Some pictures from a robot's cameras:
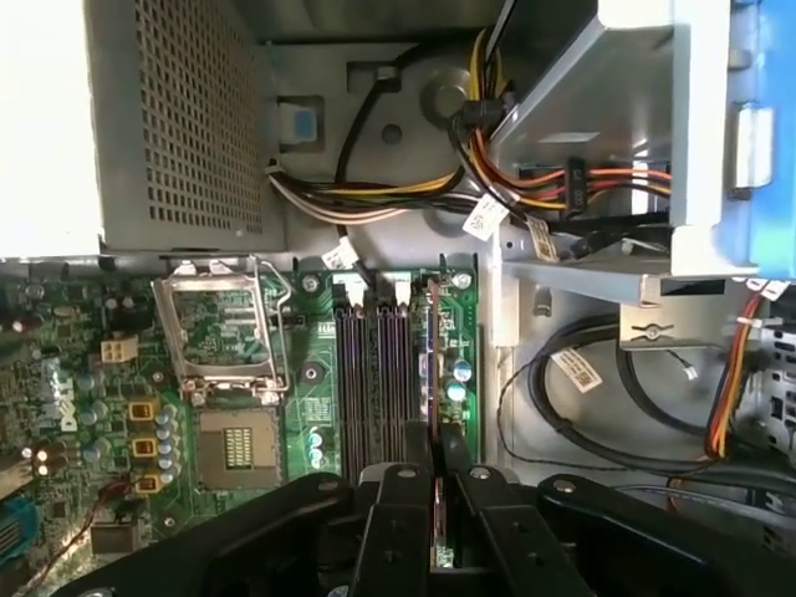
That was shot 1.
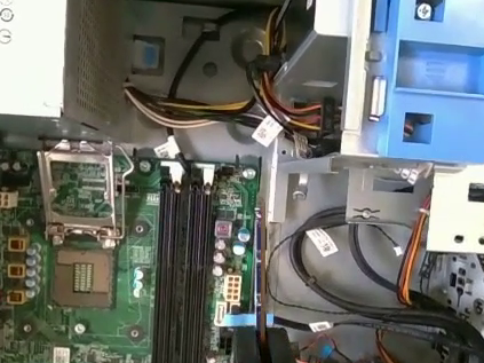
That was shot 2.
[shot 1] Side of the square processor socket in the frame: left.
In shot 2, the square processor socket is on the left.
